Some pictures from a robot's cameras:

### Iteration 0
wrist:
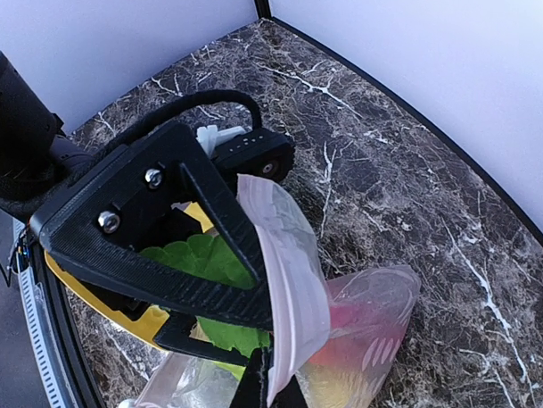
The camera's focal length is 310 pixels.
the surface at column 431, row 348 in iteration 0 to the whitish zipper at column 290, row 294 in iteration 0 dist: 14 inches
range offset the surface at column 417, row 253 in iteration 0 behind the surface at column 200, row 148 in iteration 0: 11 inches

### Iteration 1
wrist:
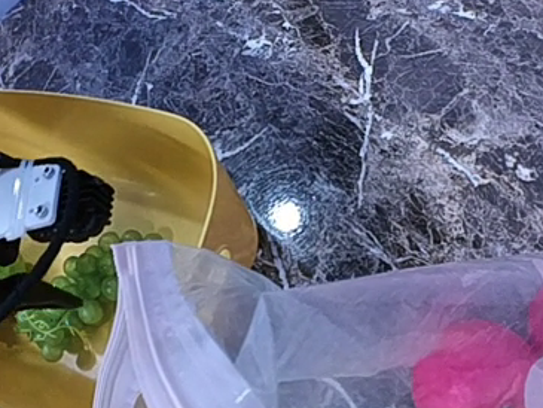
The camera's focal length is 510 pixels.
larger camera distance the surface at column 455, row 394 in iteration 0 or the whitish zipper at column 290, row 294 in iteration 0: the surface at column 455, row 394 in iteration 0
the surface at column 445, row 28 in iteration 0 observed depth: 14 inches
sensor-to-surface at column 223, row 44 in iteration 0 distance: 28 inches
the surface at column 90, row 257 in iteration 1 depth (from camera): 15 inches
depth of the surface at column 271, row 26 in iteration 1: 18 inches
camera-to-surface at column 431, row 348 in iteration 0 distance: 13 inches
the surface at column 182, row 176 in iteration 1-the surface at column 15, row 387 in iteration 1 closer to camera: the surface at column 15, row 387 in iteration 1
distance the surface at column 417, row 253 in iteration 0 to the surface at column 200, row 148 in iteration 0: 15 inches
